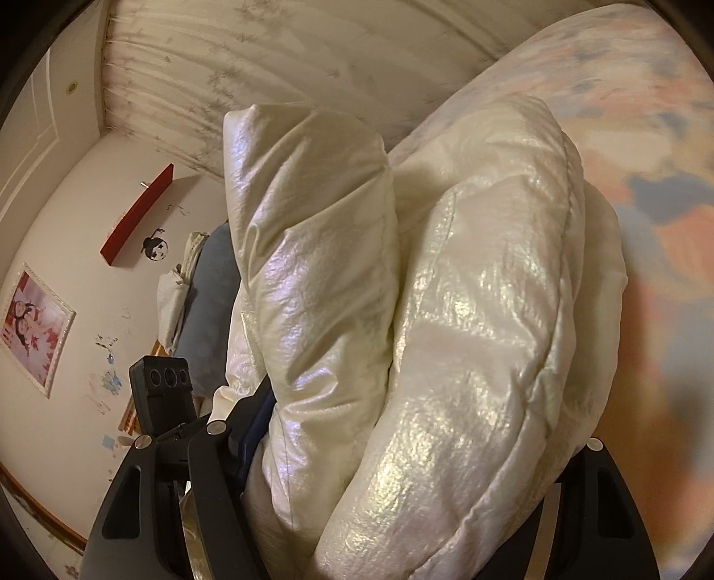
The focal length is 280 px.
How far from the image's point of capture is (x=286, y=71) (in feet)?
3.39

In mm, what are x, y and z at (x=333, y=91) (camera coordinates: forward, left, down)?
(1113, 168, -1089)

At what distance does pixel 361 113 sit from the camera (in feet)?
3.90

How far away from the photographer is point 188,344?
1.13 meters

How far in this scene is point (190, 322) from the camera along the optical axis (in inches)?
45.06

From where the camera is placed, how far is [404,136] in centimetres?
122.9

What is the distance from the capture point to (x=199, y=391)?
1.14 metres

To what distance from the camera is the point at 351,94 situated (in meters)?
1.10

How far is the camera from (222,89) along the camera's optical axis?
3.846ft

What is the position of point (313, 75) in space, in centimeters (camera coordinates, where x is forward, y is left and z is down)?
(104.0, 26.4, -116.3)

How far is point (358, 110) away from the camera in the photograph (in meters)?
1.18
